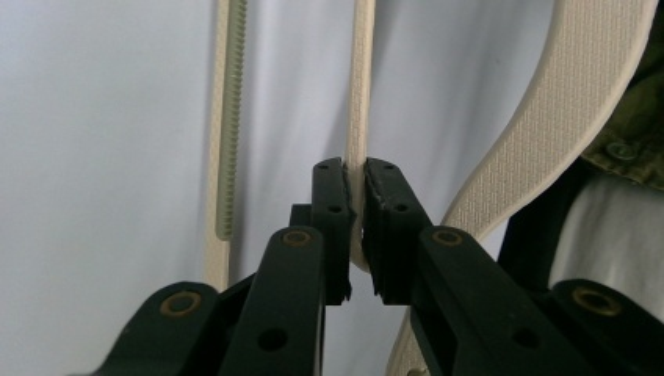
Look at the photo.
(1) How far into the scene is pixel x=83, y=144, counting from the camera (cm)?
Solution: Roughly 12.5 cm from the viewpoint.
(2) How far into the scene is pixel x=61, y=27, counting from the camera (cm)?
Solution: Roughly 12.2 cm from the viewpoint.
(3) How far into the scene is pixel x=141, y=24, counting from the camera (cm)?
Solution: Roughly 12.9 cm from the viewpoint.
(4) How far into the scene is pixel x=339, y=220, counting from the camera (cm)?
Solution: Roughly 8.0 cm from the viewpoint.
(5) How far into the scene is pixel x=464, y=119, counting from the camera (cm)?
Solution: Roughly 17.0 cm from the viewpoint.
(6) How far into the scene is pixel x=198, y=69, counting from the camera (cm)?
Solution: Roughly 13.5 cm from the viewpoint.
